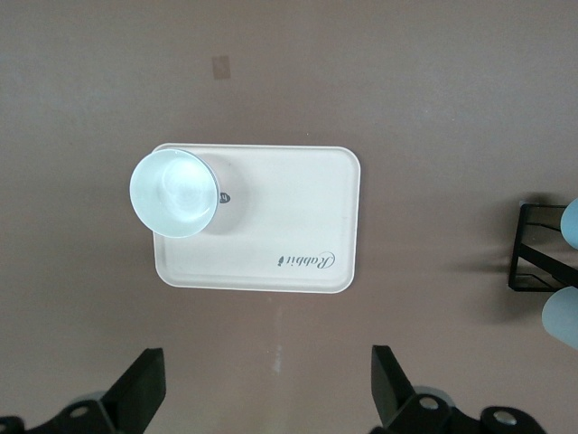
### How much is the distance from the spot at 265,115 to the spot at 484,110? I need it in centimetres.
30.1 cm or so.

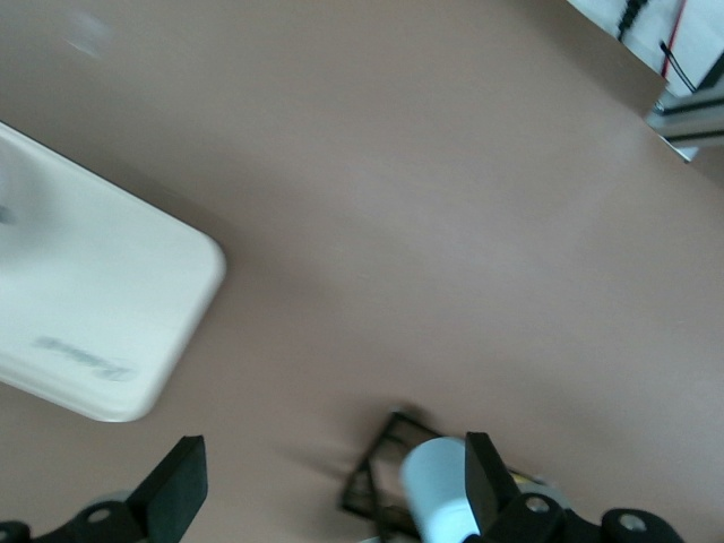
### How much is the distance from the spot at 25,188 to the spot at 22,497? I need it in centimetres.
32.7 cm or so.

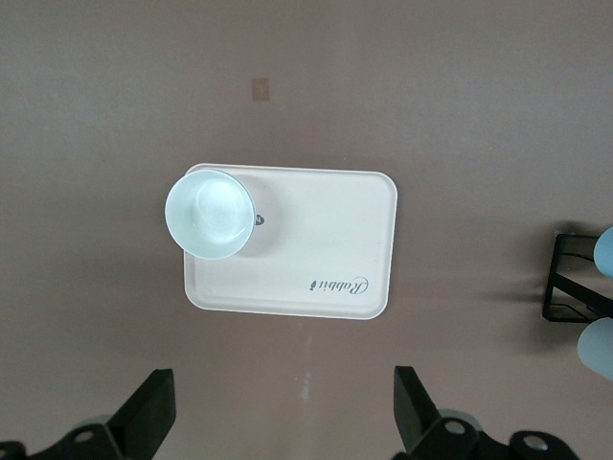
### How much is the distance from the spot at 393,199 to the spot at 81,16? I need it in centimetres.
49.6 cm or so.

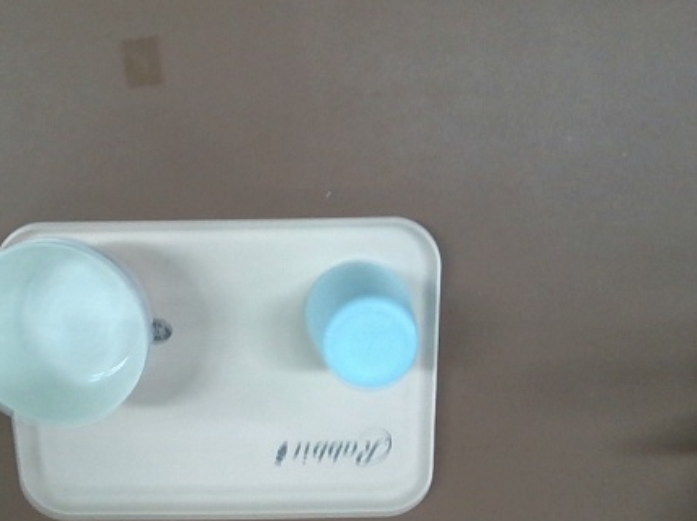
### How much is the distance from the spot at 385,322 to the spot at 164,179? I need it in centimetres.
18.3 cm or so.

